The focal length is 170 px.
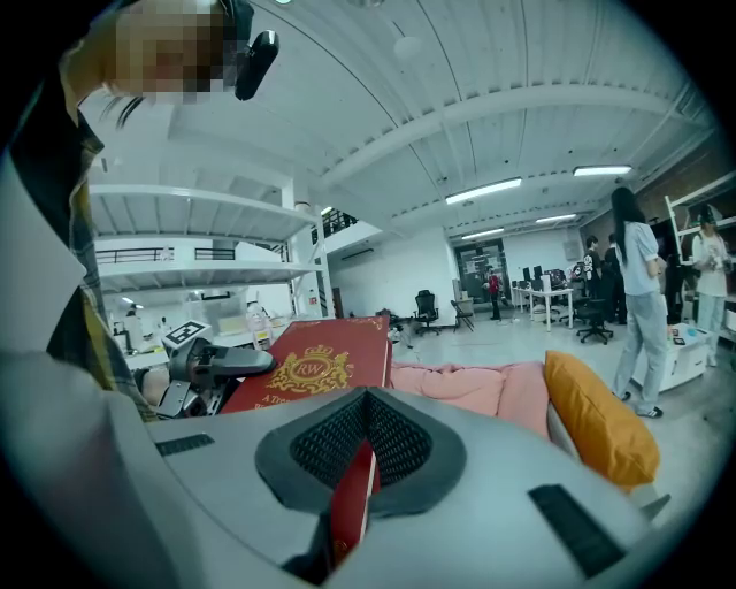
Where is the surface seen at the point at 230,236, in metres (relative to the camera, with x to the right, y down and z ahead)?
(-1.195, -0.529, 1.233)

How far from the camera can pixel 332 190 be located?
2.327m

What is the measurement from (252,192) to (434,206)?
11.424 ft

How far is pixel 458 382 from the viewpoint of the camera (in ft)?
1.534

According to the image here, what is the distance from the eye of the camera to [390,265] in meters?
4.872

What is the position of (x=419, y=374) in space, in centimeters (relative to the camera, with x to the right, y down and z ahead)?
(17.3, 26.3, 55.0)

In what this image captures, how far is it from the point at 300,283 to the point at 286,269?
1.531 ft

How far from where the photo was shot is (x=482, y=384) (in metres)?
0.427

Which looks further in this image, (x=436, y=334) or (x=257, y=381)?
(x=436, y=334)

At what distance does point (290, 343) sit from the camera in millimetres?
220

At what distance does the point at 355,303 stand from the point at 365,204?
3.125 m

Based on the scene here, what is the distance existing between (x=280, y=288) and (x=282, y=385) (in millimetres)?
3791

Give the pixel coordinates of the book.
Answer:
[351, 506]

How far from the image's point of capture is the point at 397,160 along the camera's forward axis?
1.963 meters

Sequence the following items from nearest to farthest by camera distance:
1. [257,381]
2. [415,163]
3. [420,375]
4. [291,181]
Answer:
[257,381] → [420,375] → [291,181] → [415,163]

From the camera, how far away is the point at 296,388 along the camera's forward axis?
155 mm

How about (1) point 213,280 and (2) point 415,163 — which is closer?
(1) point 213,280

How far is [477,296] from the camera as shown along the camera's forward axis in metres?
4.891
